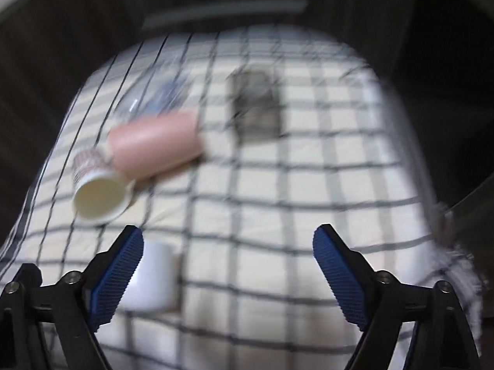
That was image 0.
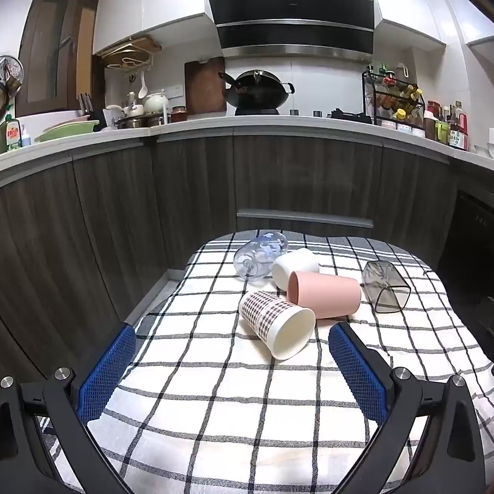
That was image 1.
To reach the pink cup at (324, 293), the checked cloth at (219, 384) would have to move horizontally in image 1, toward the right.
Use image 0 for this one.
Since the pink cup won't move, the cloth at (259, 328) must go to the left in the image to meet it.
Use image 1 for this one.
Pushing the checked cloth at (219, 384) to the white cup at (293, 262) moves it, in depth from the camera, farther
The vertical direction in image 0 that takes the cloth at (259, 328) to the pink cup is up.
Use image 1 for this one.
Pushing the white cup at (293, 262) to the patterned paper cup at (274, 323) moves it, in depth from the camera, closer
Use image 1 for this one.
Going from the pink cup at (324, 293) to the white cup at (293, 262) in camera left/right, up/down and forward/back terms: 2 cm to the left, 4 cm up and 8 cm forward.
